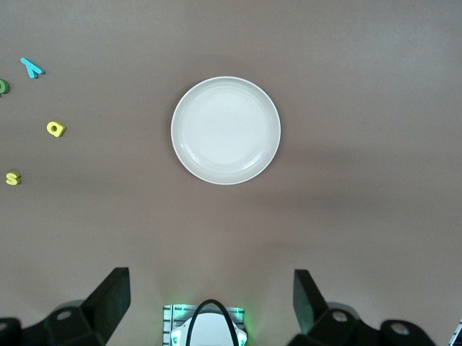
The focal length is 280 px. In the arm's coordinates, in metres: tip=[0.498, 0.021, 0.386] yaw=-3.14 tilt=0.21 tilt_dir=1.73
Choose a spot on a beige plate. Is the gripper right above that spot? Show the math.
Beige plate: at (227, 131)
Spot straight below the gripper: (217, 141)
Offset right in the image ≈ 0.017 m
Offset up in the image ≈ 0.019 m
Image right, in the arm's axes = (cos(yaw), sin(yaw)) = (cos(-3.14), sin(-3.14)) = (-1.000, -0.002)
Image up, in the arm's axes = (-sin(yaw), cos(yaw)) = (0.002, -1.000)
Move = offset right × image right + offset up × image up = 0.017 × (-1.000, -0.002) + 0.019 × (0.002, -1.000) = (-0.017, -0.019) m
New position = tip + move = (0.498, 0.021) + (-0.017, -0.019) = (0.481, 0.002) m
Distance to move = √((-0.017)² + (-0.019)²) = 0.025 m
Lined up (within 0.02 m)? 0.025 ≥ 0.02, so no
